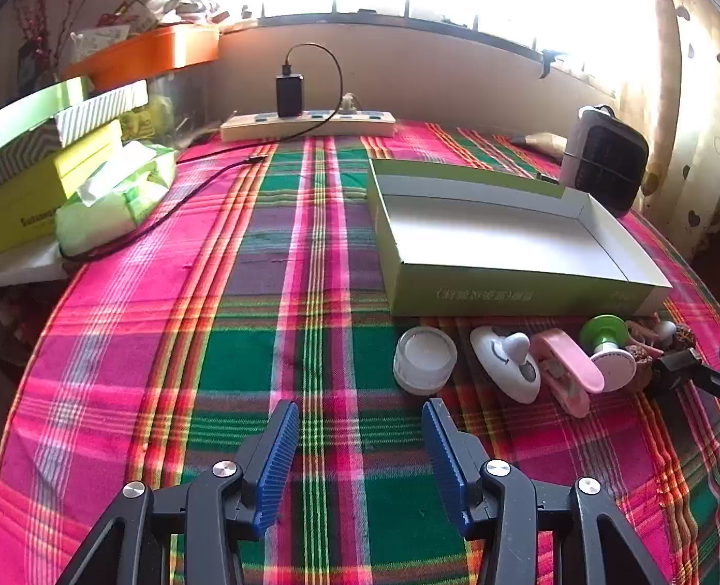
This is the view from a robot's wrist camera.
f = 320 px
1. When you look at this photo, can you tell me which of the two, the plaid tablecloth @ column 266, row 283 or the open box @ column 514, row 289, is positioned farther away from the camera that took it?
The plaid tablecloth.
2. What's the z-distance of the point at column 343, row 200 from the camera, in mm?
The camera is 262 mm from the point at column 343, row 200.
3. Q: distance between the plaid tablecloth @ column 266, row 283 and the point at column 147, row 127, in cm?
Straight line: 45.4 cm.
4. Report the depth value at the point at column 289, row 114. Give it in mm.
About 412 mm from the camera.
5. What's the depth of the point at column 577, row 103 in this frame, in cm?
Estimated at 51.2 cm.
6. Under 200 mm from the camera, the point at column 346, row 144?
No.
